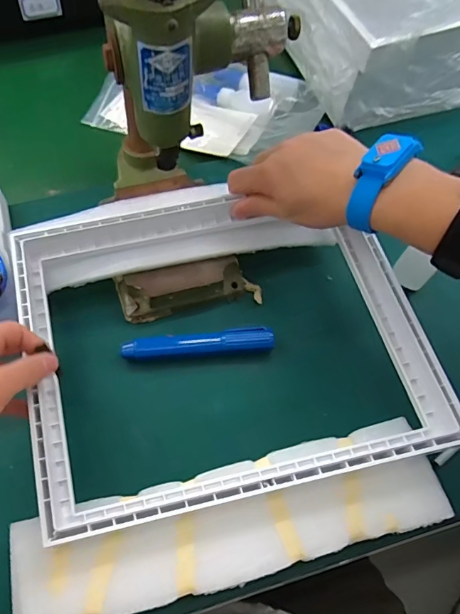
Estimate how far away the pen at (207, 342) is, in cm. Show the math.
Edge pixels: (120, 351), (275, 338)
Actual size parallel to the image plane ≈ 14.9 cm
Size in the image = sqrt((275 - 120)^2 + (351 - 338)^2) = 156 px
Focal length ≈ 440 px
Distance = focal length * actual size / size in the image = 440 * 14.9 / 156 = 42.0 cm
